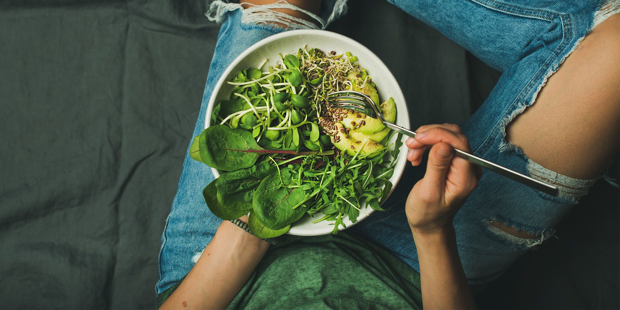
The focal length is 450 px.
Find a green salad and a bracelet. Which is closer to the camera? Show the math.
Green salad: at (295, 145), depth ≈ 41.8 cm
Bracelet: at (247, 229), depth ≈ 46.6 cm
Comparison: 41.8 < 46.6
Closer: green salad
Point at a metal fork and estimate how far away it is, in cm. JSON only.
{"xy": [374, 112], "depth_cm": 41.4}
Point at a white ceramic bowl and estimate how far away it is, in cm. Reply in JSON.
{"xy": [323, 44], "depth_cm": 44.7}
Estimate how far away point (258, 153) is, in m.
0.418
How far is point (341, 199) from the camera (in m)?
0.417
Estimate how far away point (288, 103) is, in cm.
42.2
